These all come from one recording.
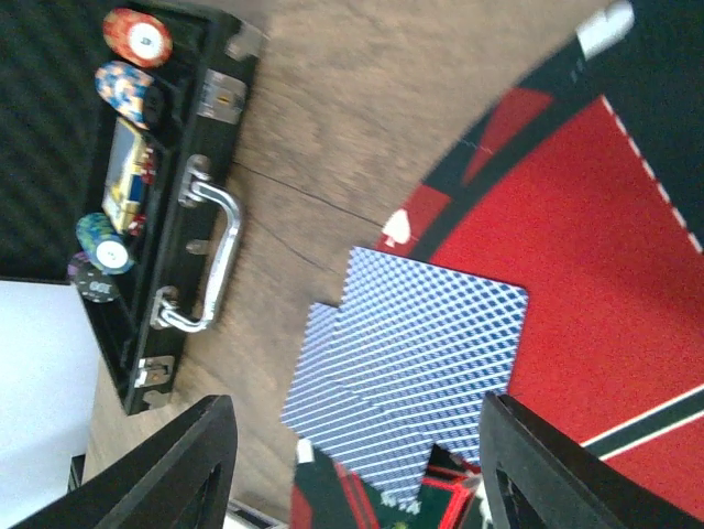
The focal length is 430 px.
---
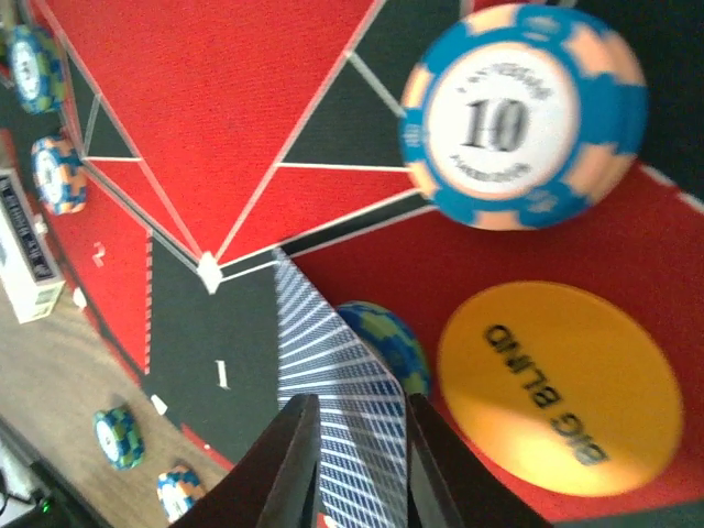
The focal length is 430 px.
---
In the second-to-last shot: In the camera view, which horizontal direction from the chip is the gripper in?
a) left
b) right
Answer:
b
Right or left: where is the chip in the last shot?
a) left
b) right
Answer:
b
